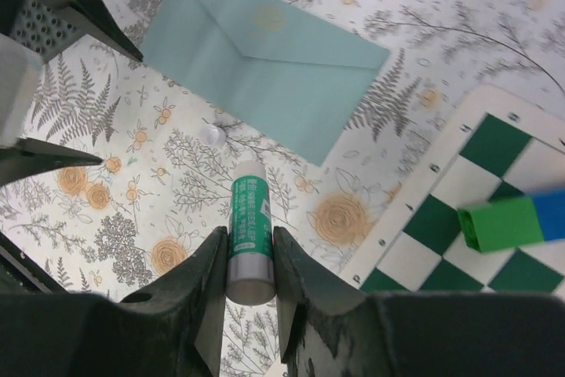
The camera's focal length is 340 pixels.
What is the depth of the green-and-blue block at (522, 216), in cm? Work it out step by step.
True size ≈ 3.3 cm
Edges: (519, 196), (527, 244)
Size in the image = sqrt((527 - 519)^2 + (244 - 196)^2) = 49 px
Distance = focal length * true size / size in the image = 340 * 3.3 / 49 = 22.9 cm
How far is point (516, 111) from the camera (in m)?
0.25
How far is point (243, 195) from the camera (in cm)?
15.8
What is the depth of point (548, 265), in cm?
25.0
